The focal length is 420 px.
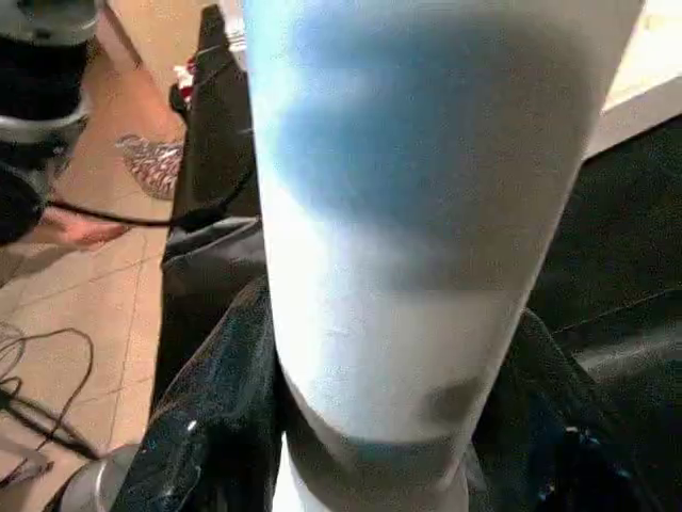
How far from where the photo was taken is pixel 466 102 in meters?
0.042

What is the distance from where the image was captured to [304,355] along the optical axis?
0.214ft

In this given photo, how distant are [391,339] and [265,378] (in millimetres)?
22

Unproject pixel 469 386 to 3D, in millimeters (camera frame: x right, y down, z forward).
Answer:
(20, 20, 66)

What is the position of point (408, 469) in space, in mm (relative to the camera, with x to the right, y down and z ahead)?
(12, 39, 76)

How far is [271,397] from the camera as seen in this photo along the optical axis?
68mm

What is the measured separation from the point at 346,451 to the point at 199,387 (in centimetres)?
2.9

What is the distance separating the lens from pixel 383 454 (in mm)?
73

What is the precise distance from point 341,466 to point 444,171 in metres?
0.058

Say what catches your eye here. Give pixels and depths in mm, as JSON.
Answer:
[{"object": "leg", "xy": [415, 234], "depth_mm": 49}]

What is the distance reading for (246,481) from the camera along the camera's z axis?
61 mm

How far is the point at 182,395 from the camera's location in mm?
61

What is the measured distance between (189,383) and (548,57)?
6.2 cm

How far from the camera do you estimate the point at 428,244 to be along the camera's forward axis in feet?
0.164

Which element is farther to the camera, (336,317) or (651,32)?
(651,32)

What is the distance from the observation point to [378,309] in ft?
0.183

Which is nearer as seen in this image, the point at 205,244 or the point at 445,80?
the point at 445,80
